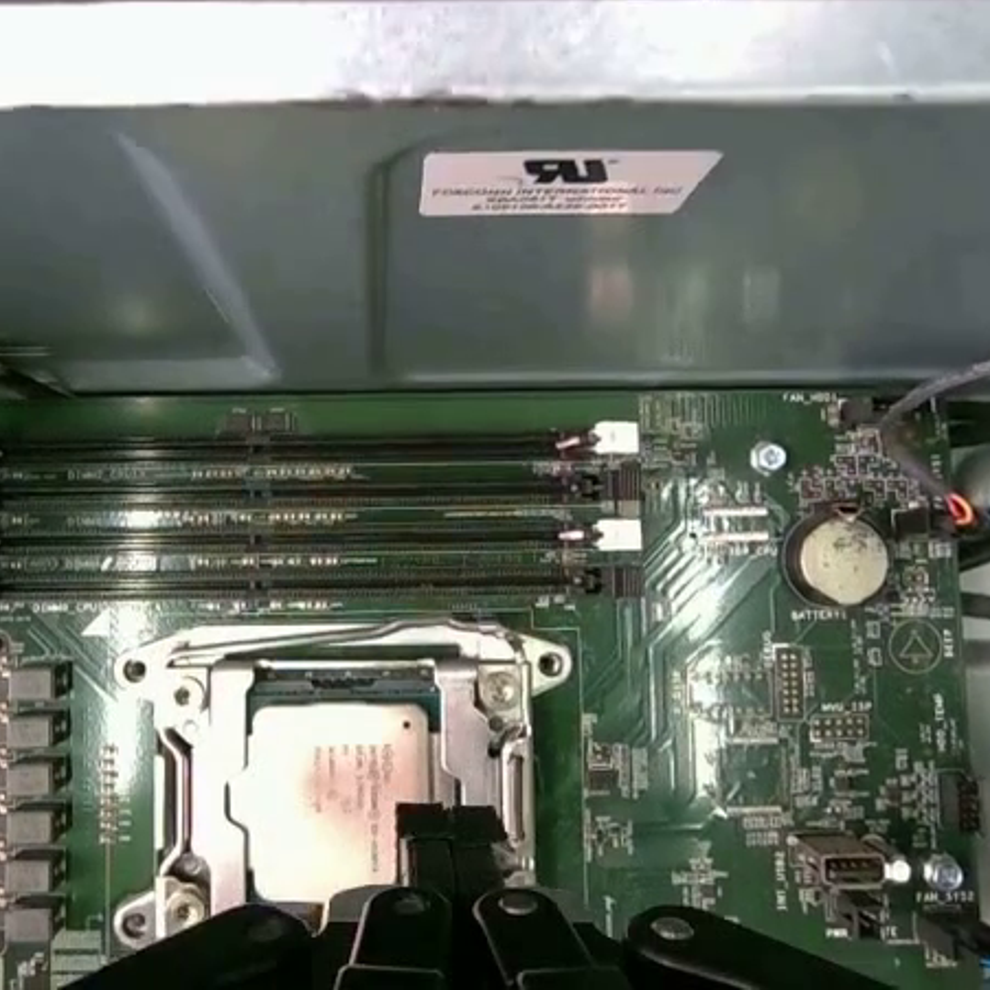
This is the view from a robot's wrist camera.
Checking: how far is the coin battery at 837,558 from my camera right now in cm? Format: JSON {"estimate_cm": 19.4}
For my lab report, what is the width of the coin battery at 837,558 in cm? Format: JSON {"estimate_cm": 2.3}
Camera-to-cpu cover at 341,782 range in cm? Format: JSON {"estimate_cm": 18.7}
